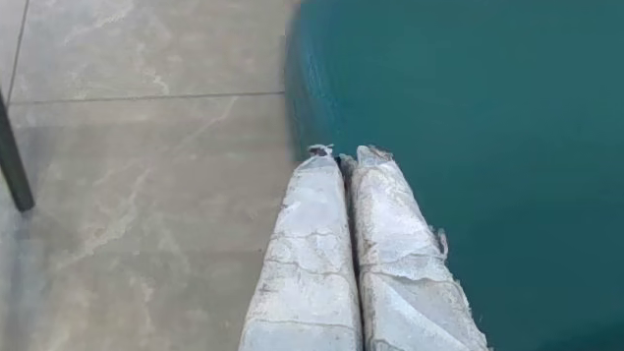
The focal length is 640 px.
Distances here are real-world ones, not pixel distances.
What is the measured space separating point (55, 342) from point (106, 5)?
0.86m

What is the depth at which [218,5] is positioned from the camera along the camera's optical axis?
59.36 inches

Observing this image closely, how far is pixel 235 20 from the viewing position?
1471mm

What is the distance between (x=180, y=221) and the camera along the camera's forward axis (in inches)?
41.06

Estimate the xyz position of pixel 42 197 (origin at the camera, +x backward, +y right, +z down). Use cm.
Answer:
(-104.2, -45.0, 3.6)

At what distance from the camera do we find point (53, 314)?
0.89m

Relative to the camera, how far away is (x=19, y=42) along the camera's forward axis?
4.336ft

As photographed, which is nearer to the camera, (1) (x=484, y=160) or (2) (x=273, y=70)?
(1) (x=484, y=160)

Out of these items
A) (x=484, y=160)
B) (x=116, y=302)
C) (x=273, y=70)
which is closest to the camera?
(x=484, y=160)

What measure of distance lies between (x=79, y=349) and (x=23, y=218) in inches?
10.52

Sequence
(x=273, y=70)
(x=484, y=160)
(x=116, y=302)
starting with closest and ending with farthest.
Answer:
(x=484, y=160) → (x=116, y=302) → (x=273, y=70)

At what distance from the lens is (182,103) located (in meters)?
1.25

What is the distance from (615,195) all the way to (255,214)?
82.7 centimetres

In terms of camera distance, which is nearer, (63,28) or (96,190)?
(96,190)

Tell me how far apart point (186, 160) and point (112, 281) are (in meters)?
0.28

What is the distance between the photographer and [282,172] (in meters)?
1.15

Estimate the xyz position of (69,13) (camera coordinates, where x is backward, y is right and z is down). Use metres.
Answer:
(-1.415, -0.543, -0.361)

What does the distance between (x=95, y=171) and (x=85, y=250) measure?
0.567ft

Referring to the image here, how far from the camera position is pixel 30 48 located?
1311 mm

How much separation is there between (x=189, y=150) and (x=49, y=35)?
1.519 feet

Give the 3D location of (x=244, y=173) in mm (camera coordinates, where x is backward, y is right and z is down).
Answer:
(-1137, -122, -2)

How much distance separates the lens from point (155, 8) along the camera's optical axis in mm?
1469
